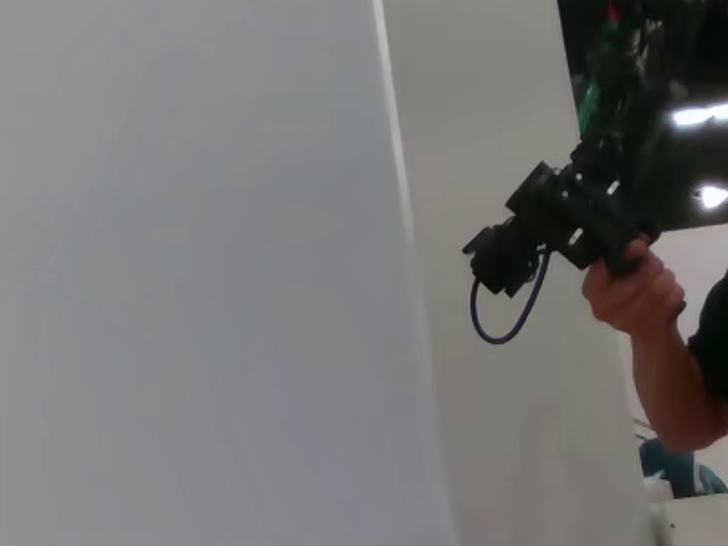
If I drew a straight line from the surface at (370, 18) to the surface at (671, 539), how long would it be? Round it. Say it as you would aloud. One hundred fifty-four centimetres.
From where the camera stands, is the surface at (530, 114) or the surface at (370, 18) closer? The surface at (370, 18).
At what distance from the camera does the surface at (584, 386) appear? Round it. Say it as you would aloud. Two hundred twenty-three centimetres.
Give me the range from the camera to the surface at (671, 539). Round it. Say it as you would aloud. Two hundred eight centimetres.
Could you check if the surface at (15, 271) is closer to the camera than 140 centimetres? Yep.
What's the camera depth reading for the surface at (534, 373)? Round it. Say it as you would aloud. Two hundred twenty-four centimetres.
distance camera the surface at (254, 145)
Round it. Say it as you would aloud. Eighty-two centimetres.
